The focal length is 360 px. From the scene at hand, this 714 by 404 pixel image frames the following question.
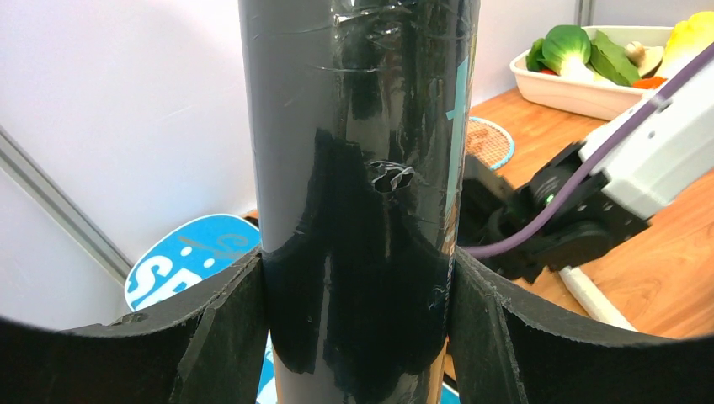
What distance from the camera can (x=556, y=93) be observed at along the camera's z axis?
2.386 ft

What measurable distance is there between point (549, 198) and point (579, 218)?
28 mm

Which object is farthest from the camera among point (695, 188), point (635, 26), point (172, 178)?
point (635, 26)

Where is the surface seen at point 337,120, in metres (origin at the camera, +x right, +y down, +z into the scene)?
(-0.006, -0.020, 0.084)

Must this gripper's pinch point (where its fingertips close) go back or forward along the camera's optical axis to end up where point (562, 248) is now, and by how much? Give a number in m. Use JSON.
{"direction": "forward", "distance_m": 0.125}

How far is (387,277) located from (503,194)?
22.7 cm

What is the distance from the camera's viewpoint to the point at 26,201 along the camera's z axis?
1.881ft

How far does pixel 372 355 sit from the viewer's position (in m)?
0.105

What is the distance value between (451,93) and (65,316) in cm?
67.2

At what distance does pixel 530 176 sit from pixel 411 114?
60.2cm

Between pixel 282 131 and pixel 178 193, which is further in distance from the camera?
pixel 178 193

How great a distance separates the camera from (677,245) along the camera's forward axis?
0.450m

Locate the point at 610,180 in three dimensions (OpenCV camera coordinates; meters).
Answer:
(0.170, -0.017, 0.249)

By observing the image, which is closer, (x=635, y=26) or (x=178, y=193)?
(x=178, y=193)

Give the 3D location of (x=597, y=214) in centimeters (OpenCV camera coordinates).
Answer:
(17.0, 0.6, 26.2)

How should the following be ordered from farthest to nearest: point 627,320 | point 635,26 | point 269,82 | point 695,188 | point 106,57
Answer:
point 635,26 → point 106,57 → point 695,188 → point 627,320 → point 269,82

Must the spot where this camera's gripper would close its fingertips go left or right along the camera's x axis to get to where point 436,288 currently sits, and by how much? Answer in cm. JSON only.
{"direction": "right", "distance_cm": 2.3}

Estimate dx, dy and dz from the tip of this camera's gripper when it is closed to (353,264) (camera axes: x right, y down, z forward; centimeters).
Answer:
(-0.1, -0.2, -5.4)

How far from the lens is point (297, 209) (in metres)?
0.095

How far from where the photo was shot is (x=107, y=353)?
0.152ft

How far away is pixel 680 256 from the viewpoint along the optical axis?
0.438 m

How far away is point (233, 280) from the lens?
0.099 meters

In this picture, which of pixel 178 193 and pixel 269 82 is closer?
pixel 269 82

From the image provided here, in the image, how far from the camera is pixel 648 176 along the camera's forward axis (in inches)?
9.44

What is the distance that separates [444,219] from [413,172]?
19 millimetres

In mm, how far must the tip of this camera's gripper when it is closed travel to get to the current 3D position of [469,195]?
162

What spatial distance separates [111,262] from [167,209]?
14.5 cm
